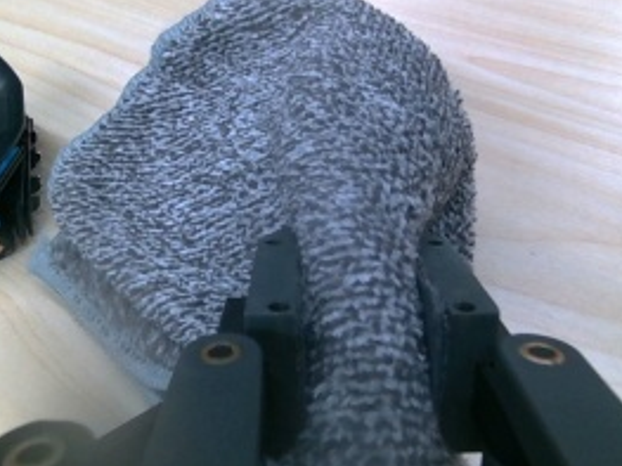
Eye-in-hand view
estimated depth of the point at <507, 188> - 16 centimetres
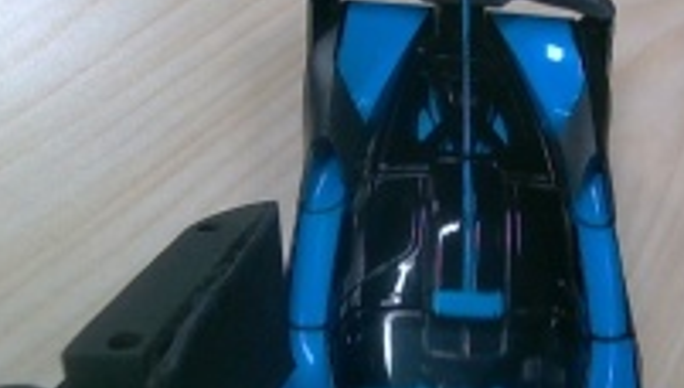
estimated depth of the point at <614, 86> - 19 centimetres
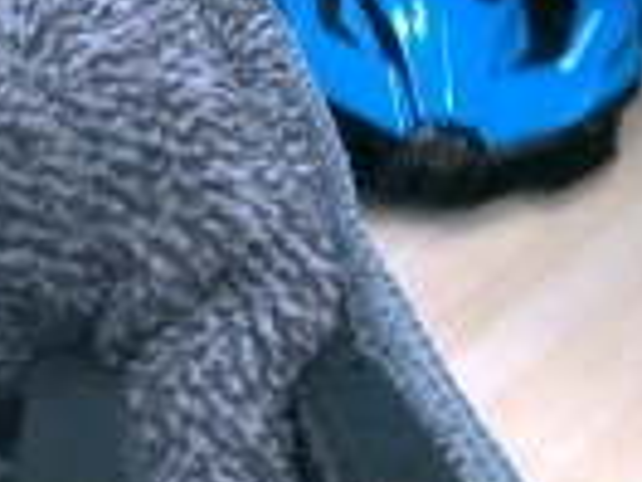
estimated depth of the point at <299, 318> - 9 centimetres
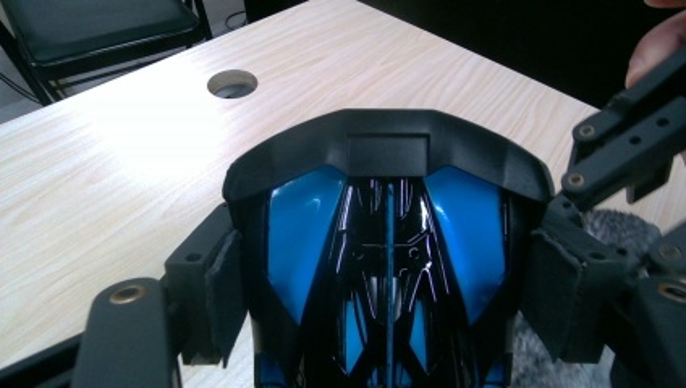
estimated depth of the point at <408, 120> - 7 centimetres
